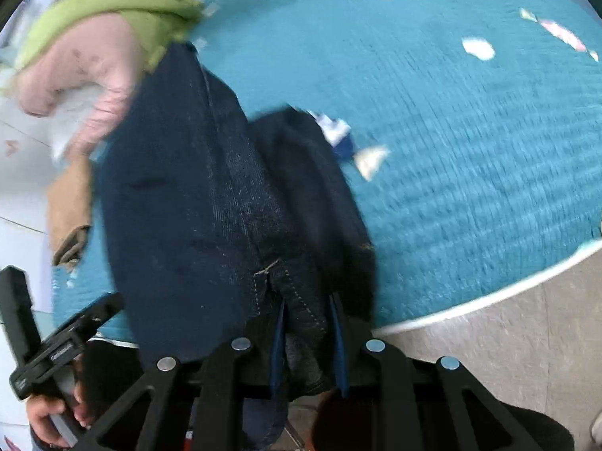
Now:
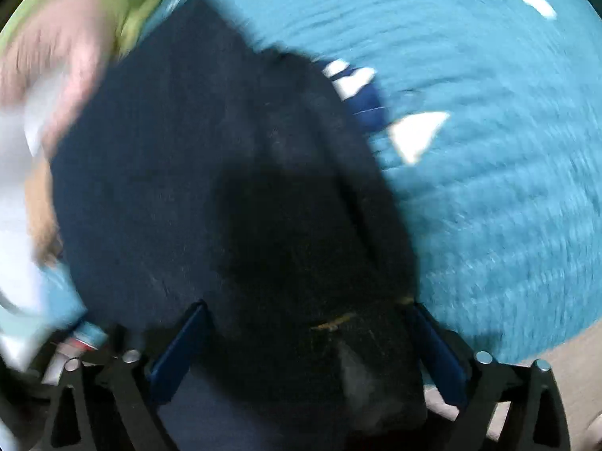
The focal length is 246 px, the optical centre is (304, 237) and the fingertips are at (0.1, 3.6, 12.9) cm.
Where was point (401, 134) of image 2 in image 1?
[359, 162]
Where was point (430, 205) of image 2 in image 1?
[374, 202]
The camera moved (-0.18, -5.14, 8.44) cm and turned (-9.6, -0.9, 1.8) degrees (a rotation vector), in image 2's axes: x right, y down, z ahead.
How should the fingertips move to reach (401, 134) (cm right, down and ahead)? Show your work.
Same point in image 1: (359, 162)
Lens distortion: too large to triangulate
Depth by eye ≈ 12.4 cm
Right of the camera ≈ 5.5 cm
Down from the camera ≈ -5.9 cm
From the fingertips = (right, down, depth) - fingertips = (5.5, -5.9, 12.4) - (0.1, 3.6, 12.9) = (5.4, -9.5, -0.5) cm
Between the fingers? no
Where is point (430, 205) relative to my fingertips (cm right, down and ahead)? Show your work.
Same point in image 1: (374, 202)
Lens distortion: too large to triangulate
Depth by eye ≈ 11.7 cm
Right of the camera ≈ 6.6 cm
Down from the camera ≈ -1.7 cm
From the fingertips = (right, down, depth) - fingertips = (6.6, -1.7, 11.7) - (0.1, 3.6, 12.9) = (6.5, -5.3, -1.2) cm
Between the fingers? no
